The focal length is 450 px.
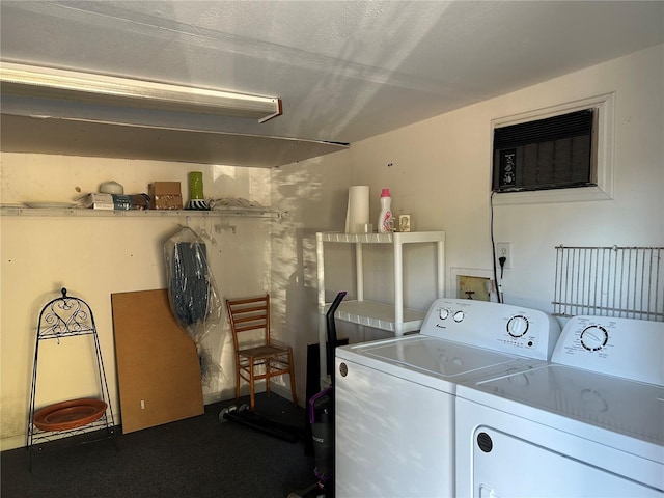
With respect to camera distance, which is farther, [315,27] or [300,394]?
[300,394]

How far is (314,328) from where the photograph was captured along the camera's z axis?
358 centimetres

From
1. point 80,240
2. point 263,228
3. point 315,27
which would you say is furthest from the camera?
point 263,228

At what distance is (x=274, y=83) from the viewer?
187 cm

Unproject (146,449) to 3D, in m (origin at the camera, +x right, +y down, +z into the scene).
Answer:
(-1.23, 1.33, 3.00)

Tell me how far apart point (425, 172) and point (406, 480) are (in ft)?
5.06

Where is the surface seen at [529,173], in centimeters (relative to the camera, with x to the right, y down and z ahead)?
(87, -33, 199)

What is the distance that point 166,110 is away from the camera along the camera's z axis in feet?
6.81

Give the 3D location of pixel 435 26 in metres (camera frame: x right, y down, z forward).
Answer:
(0.31, -0.67, 1.37)

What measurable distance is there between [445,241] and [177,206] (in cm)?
206

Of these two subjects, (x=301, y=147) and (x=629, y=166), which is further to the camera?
(x=301, y=147)

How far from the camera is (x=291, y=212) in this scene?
3.80 metres

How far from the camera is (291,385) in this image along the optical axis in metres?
3.69

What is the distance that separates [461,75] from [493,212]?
66 centimetres

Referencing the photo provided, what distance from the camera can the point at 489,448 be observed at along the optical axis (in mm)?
1354

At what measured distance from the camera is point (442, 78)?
1836mm

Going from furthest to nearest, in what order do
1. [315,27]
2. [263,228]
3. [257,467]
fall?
[263,228] > [257,467] > [315,27]

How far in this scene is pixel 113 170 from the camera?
3363mm

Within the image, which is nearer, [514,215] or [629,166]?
[629,166]

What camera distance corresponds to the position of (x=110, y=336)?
11.1 feet

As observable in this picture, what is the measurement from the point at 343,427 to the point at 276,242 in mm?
2300

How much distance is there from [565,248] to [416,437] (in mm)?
973

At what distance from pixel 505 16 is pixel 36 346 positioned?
3.34 m
